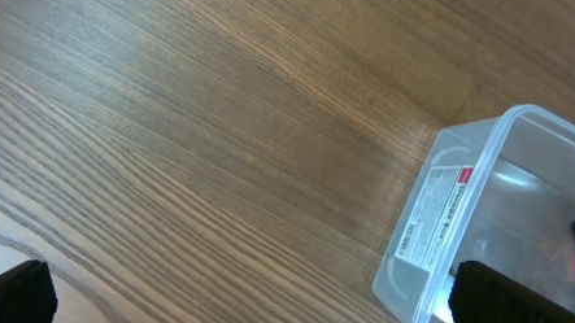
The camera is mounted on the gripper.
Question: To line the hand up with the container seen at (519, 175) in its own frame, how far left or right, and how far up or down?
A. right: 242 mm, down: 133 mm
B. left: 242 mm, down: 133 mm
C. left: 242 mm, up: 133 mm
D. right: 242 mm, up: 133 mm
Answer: A.

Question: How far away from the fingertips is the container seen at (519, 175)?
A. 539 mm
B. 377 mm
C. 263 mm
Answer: B.

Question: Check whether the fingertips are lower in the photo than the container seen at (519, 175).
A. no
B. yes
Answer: B.

